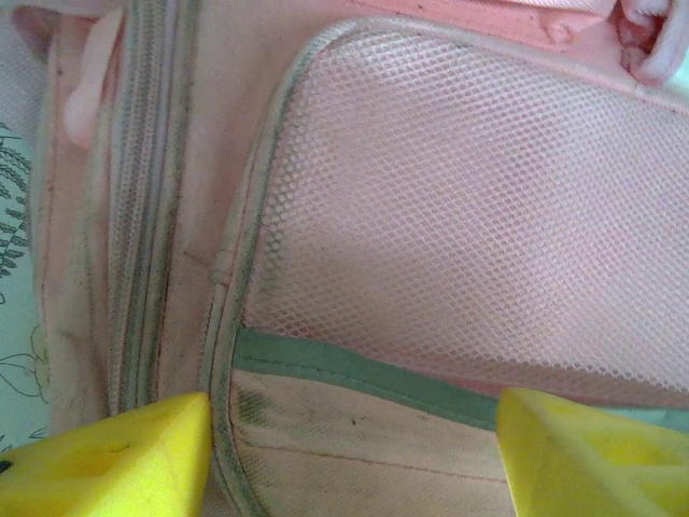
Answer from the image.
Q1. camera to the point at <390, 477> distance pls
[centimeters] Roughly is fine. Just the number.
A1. 10

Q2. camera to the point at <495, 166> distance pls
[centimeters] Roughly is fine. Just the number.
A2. 10

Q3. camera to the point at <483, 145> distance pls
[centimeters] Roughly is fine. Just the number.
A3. 10

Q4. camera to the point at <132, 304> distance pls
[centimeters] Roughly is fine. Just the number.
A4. 10

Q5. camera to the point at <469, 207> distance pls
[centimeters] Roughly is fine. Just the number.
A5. 10

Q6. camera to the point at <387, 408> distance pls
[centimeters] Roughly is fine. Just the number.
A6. 10

